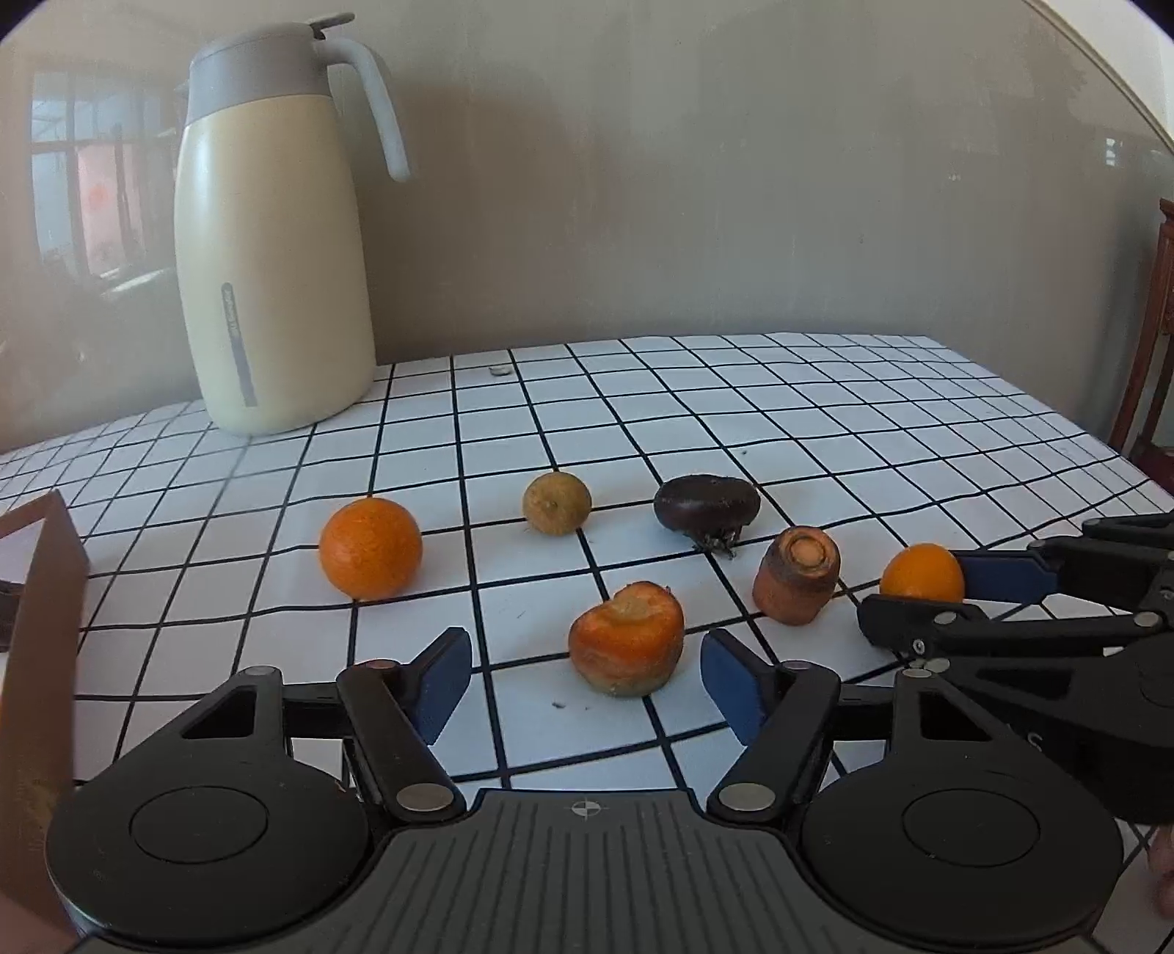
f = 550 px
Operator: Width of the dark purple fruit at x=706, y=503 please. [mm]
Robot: Looks like 37 mm.
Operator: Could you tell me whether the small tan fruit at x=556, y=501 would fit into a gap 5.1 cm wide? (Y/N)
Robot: Y.
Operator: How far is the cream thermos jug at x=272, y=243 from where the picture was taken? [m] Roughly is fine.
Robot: 0.26 m.
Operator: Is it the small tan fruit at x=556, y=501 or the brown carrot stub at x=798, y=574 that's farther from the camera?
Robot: The small tan fruit, by depth.
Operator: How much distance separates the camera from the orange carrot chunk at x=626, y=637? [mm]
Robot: 160 mm or so.
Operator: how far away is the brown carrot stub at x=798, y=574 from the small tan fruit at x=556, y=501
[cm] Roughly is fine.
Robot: Approximately 10 cm.
